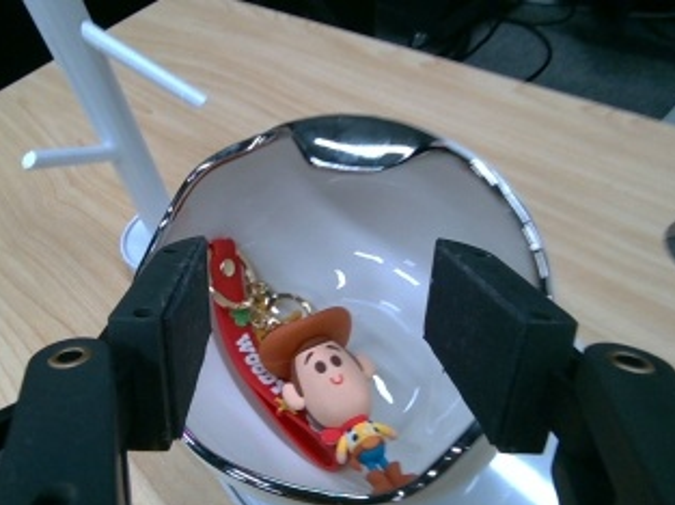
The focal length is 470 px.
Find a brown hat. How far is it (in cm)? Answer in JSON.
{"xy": [324, 326], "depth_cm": 17.9}
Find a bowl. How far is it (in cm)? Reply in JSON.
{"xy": [335, 197], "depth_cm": 19.7}
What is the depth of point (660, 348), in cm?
20.4
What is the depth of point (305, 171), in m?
0.187
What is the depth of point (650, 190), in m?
0.256
